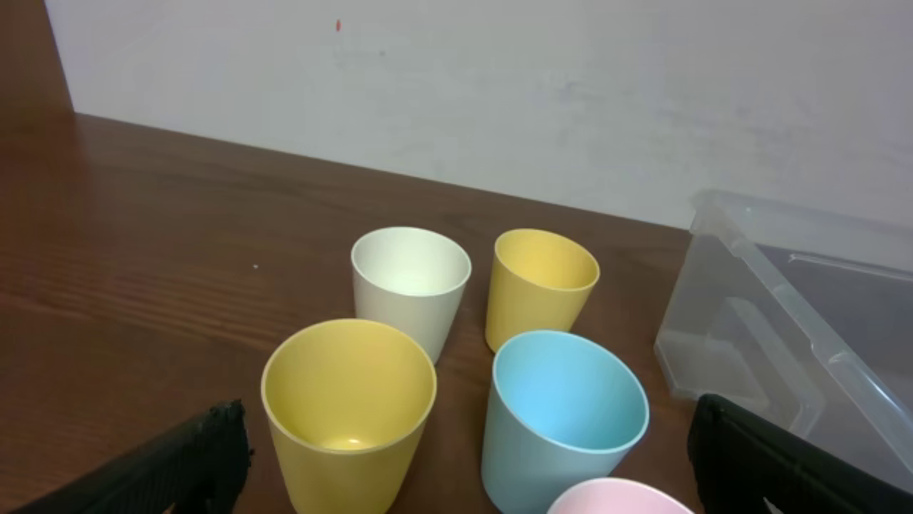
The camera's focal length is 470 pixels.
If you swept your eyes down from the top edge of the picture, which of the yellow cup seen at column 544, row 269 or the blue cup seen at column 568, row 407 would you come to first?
The yellow cup.
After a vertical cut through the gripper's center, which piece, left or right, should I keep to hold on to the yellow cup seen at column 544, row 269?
Right.
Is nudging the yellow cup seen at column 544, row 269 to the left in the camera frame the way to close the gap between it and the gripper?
Yes.
